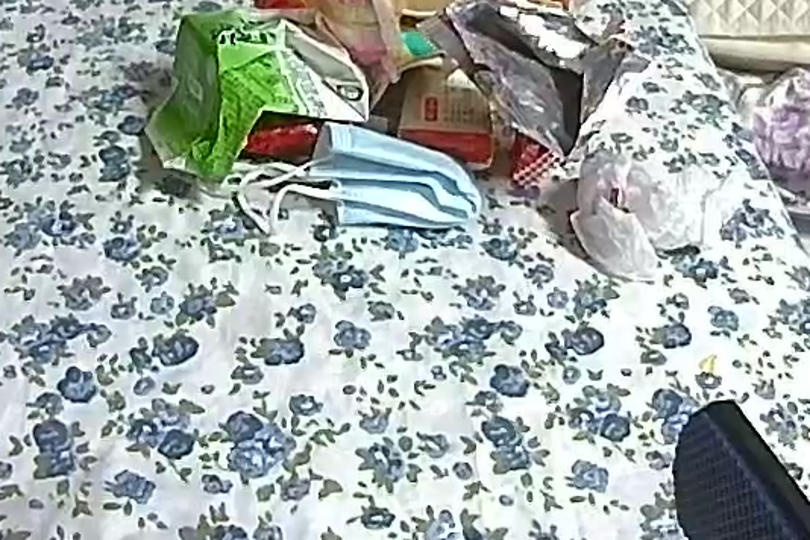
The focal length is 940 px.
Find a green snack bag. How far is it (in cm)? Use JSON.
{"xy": [238, 62], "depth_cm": 40.3}
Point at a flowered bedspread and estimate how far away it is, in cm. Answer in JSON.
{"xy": [307, 534], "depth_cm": 29.8}
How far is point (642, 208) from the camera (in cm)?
39.6
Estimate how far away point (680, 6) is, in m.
0.581
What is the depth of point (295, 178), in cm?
41.3
